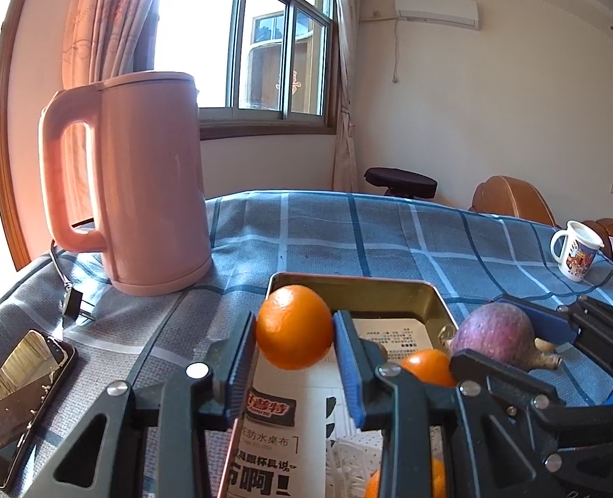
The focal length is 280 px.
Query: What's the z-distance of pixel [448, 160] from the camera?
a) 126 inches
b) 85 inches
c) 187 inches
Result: b
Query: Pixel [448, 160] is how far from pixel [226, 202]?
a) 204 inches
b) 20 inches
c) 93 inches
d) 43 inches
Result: c
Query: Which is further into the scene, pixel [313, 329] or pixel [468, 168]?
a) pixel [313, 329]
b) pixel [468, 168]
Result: b
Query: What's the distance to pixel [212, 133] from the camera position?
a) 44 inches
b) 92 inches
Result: a
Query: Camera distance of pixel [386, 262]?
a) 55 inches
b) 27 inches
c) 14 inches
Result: c
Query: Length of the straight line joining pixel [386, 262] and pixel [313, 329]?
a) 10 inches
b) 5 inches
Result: a
